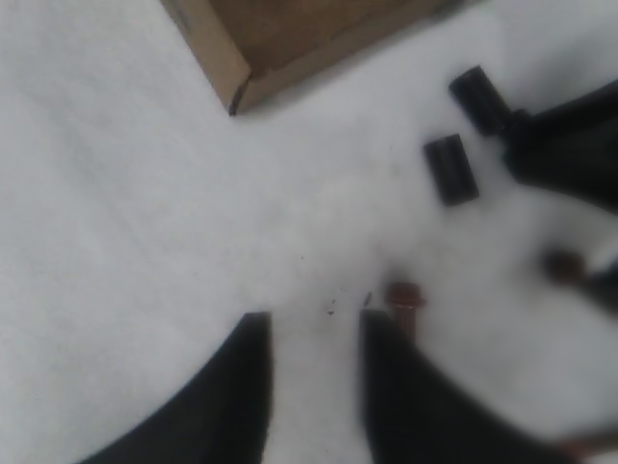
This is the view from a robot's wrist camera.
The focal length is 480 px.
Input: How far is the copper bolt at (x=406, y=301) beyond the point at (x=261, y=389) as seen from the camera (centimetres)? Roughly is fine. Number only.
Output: 12
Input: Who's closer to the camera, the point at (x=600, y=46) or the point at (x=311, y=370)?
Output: point at (x=311, y=370)
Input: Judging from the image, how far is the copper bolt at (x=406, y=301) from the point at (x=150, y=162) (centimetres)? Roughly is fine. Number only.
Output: 13
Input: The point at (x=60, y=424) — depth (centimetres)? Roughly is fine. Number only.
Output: 19
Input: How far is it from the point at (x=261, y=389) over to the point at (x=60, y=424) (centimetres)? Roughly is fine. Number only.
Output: 14
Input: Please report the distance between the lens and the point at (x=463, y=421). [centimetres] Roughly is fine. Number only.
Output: 7
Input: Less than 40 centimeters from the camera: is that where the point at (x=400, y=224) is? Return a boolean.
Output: True
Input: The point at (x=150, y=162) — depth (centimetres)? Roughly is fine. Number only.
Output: 21
